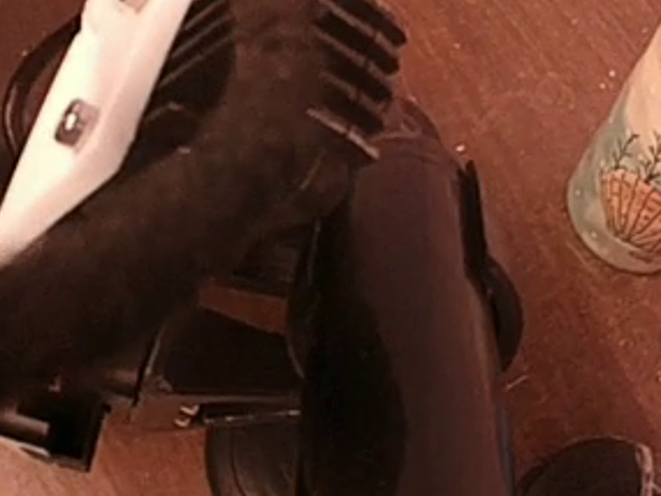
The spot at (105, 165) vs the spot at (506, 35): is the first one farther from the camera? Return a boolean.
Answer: false
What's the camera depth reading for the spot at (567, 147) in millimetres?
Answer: 419 mm
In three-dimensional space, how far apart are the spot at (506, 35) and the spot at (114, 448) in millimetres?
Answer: 312 mm
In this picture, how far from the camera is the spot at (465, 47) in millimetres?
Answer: 438 mm
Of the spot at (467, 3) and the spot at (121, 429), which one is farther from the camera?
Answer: the spot at (467, 3)
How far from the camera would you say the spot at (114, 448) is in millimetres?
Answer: 328 mm
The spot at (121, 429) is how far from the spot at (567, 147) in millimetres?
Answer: 274 mm
